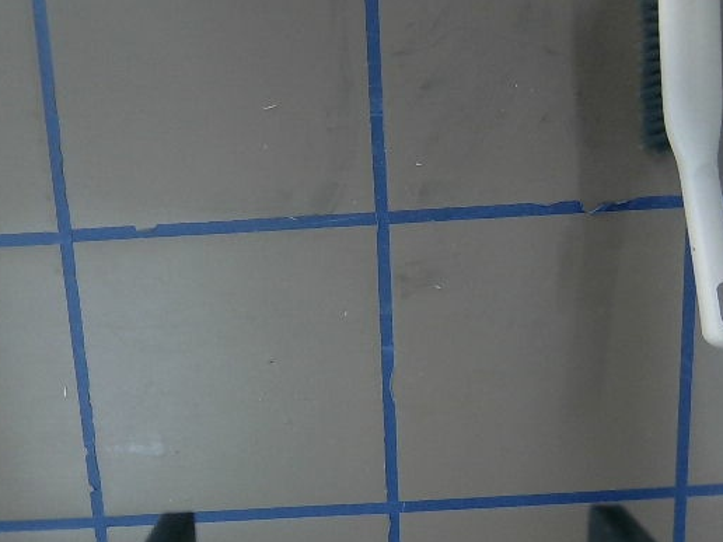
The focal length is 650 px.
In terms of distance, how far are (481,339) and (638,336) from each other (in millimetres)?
123

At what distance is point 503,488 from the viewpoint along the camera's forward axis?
53.3 centimetres

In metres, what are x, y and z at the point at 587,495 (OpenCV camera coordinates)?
(0.186, 0.185, 0.536)

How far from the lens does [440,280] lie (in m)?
0.506

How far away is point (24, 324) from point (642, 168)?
0.490 metres

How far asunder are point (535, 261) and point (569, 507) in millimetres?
209

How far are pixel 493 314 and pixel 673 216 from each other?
154 mm

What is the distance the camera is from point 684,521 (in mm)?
542

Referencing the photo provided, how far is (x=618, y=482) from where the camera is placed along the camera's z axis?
53.6cm

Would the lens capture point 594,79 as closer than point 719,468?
Yes

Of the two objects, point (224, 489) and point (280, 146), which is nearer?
point (280, 146)

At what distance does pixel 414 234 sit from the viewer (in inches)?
19.71

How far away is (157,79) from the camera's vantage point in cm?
47.7

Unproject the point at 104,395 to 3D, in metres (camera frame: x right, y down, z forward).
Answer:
(-0.206, 0.100, 0.511)

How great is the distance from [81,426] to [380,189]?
305 millimetres

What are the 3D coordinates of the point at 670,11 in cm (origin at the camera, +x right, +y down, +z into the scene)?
(20.0, -16.8, 43.3)

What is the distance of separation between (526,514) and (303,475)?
0.187m

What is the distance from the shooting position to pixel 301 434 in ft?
1.709

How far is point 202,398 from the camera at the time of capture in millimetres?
514

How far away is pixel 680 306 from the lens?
0.515 m

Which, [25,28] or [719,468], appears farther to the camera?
[719,468]
